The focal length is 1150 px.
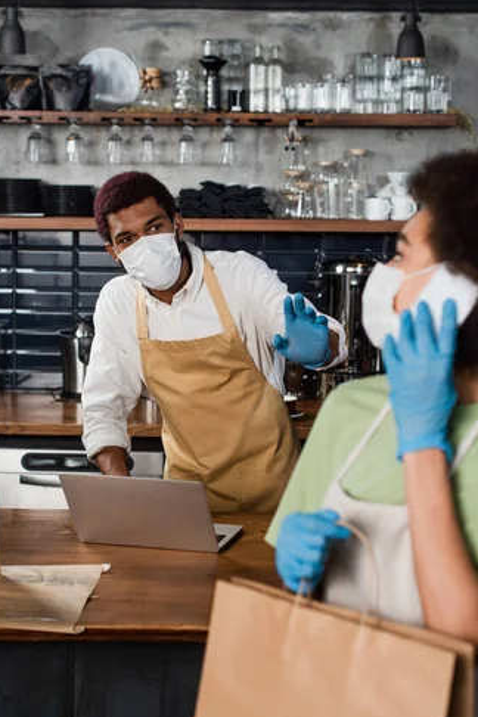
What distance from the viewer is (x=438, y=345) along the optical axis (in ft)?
4.65

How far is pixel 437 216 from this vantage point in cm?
147

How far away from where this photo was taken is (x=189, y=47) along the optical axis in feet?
18.4

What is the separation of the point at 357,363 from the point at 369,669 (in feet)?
12.4

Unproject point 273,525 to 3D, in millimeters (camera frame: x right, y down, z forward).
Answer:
(52, 249, 1721)

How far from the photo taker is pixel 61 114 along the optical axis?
17.6 feet

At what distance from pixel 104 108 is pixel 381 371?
1.87 m

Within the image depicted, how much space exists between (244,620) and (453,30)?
4.75 metres

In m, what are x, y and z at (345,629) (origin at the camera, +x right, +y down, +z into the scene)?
(0.13, 0.32, 1.37)

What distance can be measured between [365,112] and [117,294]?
2.46 m

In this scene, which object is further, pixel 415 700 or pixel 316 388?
pixel 316 388

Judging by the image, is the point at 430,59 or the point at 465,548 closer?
the point at 465,548

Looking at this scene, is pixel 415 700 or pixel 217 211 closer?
pixel 415 700

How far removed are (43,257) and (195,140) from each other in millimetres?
947

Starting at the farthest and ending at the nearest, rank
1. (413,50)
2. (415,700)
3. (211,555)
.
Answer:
(413,50) > (211,555) > (415,700)

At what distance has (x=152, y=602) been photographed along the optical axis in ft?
7.19

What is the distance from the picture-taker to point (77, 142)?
538 centimetres

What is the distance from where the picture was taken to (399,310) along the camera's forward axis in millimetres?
1502

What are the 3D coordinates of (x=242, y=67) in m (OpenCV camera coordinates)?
(0.02, -1.40, 5.54)

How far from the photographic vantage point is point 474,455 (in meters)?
1.48

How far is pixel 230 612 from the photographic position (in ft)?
4.78

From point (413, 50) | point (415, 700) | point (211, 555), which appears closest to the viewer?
point (415, 700)

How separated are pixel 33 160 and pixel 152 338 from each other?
2452 millimetres
